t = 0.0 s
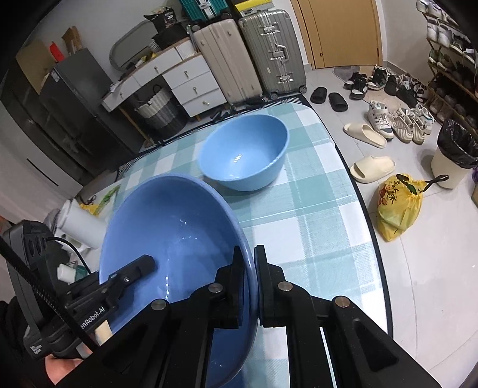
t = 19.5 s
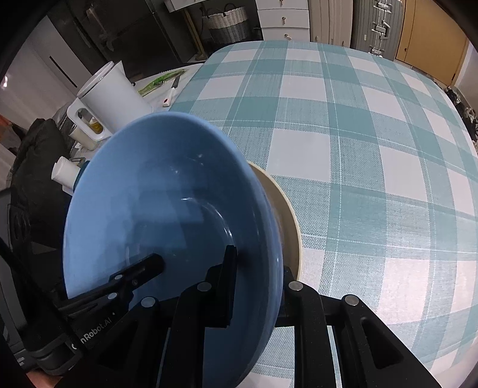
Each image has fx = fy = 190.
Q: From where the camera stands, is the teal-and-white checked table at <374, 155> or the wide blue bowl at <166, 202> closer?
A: wide blue bowl
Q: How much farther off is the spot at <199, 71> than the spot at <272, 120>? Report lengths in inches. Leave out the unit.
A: 4.6
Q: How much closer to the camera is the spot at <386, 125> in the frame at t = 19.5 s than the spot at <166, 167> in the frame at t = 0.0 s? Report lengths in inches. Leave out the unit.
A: 12.9
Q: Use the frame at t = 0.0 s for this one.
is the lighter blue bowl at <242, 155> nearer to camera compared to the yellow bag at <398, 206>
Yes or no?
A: Yes.
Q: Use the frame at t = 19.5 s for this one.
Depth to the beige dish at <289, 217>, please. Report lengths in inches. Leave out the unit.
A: 5.4
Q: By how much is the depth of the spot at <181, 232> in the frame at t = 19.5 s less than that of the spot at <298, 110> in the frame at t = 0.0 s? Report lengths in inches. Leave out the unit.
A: 11.9
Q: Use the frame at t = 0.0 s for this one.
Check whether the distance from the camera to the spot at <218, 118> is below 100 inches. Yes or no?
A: Yes.
